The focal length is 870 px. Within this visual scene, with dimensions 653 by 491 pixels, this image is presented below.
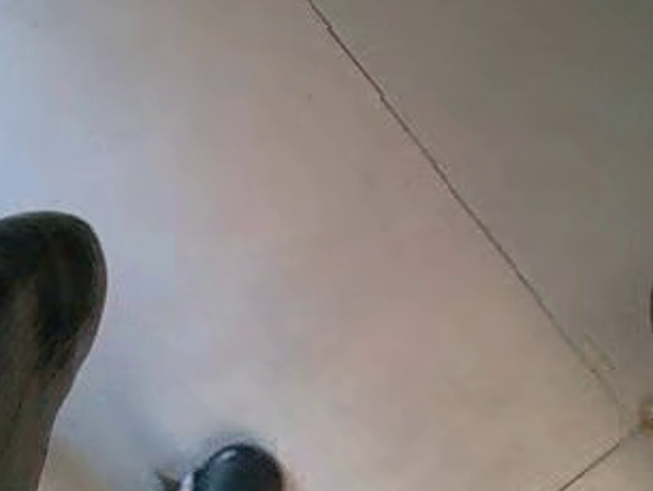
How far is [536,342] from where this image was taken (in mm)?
664

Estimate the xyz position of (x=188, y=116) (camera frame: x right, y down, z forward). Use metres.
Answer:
(-0.104, -0.098, 0.648)

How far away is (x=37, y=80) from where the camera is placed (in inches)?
25.40

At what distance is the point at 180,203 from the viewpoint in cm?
65.0

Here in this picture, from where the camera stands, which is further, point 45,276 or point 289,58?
point 289,58

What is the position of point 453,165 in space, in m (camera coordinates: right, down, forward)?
(0.096, -0.061, 0.656)

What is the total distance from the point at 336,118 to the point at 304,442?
0.246 meters

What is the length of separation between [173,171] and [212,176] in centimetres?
2.9

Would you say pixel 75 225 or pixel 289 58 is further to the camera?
pixel 289 58

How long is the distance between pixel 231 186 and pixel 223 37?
0.114m

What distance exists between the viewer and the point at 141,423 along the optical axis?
2.155 ft

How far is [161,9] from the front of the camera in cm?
64.6

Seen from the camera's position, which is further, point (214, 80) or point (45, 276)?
point (214, 80)

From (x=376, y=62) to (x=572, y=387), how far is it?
288 millimetres

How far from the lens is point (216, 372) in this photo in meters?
0.657

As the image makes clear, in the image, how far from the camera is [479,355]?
2.175 ft

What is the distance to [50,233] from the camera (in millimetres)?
90

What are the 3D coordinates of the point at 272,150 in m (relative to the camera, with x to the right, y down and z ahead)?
(-0.041, -0.072, 0.651)

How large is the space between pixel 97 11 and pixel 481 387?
409 mm

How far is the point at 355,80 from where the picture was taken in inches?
25.64

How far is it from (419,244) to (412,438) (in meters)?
0.147
